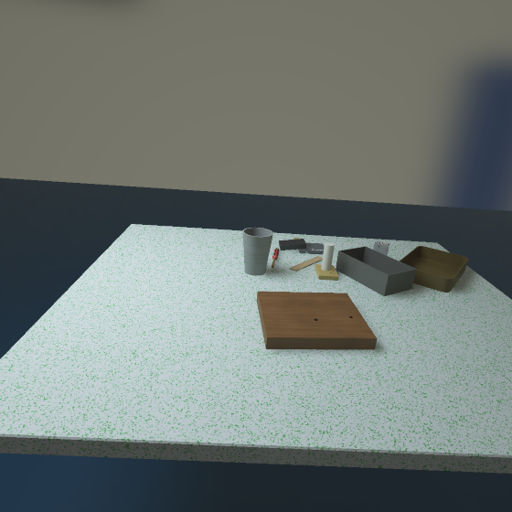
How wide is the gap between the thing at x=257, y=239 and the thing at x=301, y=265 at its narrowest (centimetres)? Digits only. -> 7
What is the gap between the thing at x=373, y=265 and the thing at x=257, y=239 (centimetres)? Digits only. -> 18
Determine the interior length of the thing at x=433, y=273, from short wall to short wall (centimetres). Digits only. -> 20
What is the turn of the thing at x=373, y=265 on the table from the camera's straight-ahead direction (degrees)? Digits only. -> 33
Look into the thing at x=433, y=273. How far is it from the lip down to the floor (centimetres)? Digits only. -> 3
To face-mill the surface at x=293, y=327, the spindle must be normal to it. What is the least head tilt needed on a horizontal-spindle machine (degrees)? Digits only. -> 90
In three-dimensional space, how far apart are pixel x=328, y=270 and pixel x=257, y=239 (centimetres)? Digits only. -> 20
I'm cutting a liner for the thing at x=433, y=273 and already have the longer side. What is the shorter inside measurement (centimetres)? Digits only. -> 13
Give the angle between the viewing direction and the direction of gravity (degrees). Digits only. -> 69
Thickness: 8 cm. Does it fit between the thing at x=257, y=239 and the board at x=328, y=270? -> Yep.
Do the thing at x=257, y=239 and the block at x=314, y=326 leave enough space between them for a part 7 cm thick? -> Yep.
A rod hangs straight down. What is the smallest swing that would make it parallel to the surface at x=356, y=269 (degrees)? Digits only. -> 0
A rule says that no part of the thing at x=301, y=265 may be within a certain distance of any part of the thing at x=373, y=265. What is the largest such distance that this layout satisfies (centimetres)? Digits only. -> 6
